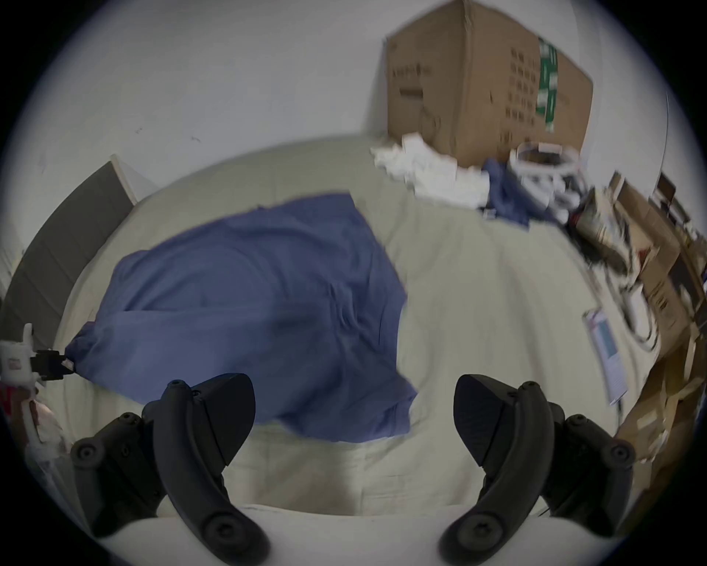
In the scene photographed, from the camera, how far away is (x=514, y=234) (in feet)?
0.95

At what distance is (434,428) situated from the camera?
139 millimetres

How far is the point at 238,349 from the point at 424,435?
0.642 ft

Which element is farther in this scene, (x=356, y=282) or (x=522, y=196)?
(x=522, y=196)

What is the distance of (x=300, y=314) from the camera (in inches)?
8.47

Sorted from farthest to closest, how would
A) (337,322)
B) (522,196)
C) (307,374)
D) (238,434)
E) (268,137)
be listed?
(268,137) > (522,196) > (337,322) > (307,374) > (238,434)

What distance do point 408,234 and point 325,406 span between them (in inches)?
9.63

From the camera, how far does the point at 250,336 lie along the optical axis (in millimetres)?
201

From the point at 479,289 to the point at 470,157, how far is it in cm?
35.9

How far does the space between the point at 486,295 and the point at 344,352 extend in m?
0.18

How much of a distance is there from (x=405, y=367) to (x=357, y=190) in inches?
13.18

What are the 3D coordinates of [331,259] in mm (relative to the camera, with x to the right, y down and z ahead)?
(-26, -29, 251)

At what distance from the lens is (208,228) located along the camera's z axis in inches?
11.87

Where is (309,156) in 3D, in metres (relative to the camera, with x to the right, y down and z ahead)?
(-0.135, -0.391, 0.562)

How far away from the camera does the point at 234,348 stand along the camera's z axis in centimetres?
19.3

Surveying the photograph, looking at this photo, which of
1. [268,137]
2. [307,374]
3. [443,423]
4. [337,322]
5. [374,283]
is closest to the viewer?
[443,423]

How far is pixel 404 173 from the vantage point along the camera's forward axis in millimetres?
419

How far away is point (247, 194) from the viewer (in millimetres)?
419

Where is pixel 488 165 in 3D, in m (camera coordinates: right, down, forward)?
(0.278, -0.242, 0.328)

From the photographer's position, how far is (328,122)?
76.3cm

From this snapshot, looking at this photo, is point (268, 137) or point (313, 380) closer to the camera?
point (313, 380)

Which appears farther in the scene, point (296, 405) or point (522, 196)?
point (522, 196)

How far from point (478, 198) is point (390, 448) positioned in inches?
16.46
